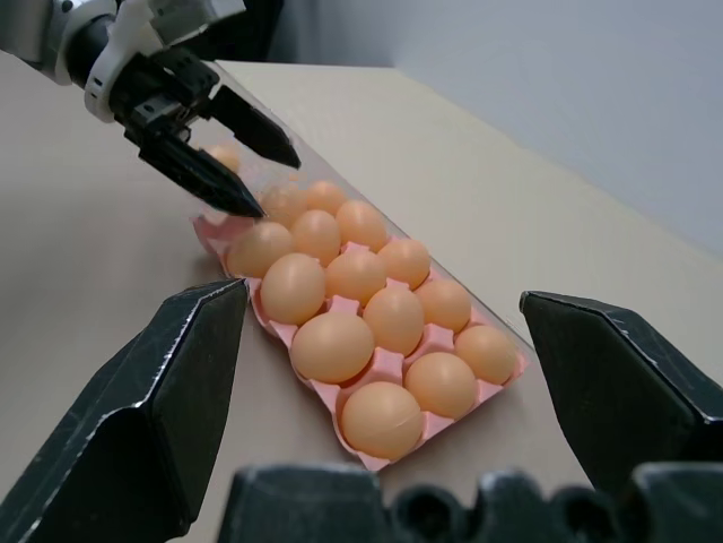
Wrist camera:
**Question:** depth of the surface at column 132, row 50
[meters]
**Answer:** About 0.238 m.

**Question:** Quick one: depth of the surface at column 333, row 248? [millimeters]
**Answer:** About 327 mm.

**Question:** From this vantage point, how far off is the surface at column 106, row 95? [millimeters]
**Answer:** About 248 mm.

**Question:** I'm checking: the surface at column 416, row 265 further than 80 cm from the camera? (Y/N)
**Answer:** N.

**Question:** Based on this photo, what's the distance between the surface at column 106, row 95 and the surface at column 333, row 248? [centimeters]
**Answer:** About 16.8 cm.

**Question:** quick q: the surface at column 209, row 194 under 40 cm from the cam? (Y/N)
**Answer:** Y.

